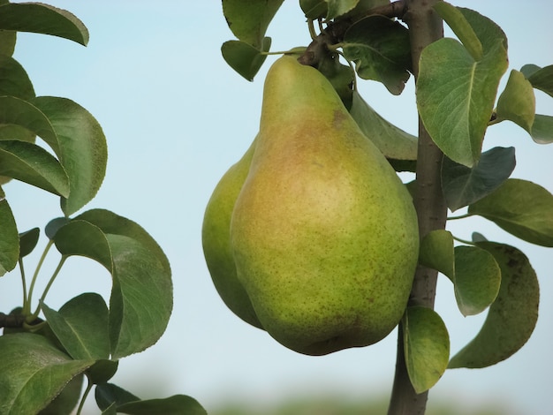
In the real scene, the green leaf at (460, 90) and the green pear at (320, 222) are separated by 7 centimetres, point to point.
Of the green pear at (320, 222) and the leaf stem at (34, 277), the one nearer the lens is the green pear.
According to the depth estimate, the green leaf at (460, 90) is 41 centimetres from the camera.
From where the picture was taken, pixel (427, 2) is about 45 centimetres away.
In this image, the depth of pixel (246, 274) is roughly 41 centimetres.
